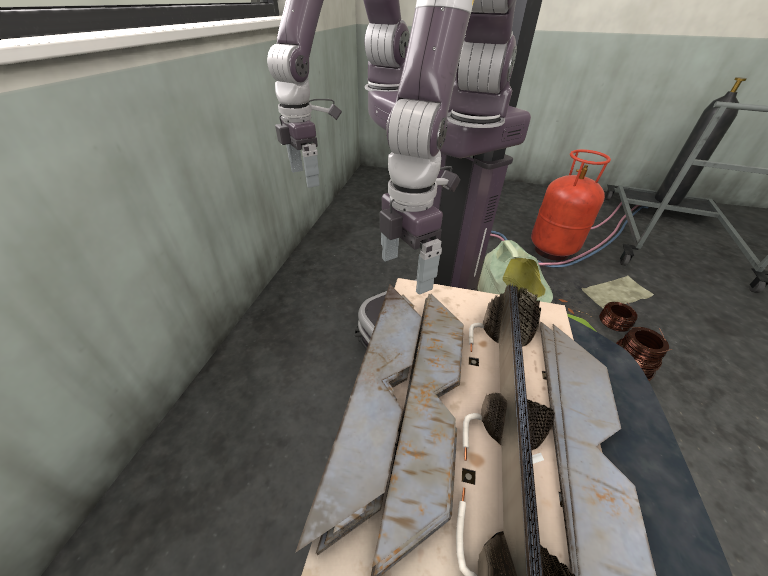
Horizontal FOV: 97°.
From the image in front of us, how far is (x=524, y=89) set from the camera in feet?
8.66

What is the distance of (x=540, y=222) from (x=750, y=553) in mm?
1615

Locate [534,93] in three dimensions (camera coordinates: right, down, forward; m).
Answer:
(1.174, -1.517, 2.642)

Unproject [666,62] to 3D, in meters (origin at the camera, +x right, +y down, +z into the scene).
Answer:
(1.962, -1.566, 2.353)

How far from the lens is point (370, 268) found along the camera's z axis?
2079mm

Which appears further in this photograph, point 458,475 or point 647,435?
point 647,435

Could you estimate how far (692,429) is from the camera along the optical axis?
1.33 metres

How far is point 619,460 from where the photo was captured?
576 millimetres

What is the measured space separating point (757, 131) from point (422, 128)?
11.558 feet

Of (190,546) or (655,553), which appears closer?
(655,553)

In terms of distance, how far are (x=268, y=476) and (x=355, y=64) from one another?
9.660ft

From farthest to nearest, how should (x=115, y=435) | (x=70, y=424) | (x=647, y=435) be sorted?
(x=115, y=435) → (x=70, y=424) → (x=647, y=435)

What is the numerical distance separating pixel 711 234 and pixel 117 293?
350.6 cm

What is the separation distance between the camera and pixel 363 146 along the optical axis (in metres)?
3.22

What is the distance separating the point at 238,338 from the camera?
1642 mm

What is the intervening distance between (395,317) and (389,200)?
334 millimetres

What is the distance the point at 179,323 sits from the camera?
133.1 cm

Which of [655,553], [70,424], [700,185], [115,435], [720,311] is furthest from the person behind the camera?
[700,185]

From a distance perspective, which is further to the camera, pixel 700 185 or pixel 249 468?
pixel 700 185

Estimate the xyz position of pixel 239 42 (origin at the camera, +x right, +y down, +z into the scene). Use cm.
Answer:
(-59.8, -101.6, 140.3)

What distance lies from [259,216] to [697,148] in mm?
2272

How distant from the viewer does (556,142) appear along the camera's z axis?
9.256 ft

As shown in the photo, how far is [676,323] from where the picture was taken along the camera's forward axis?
176.4 cm
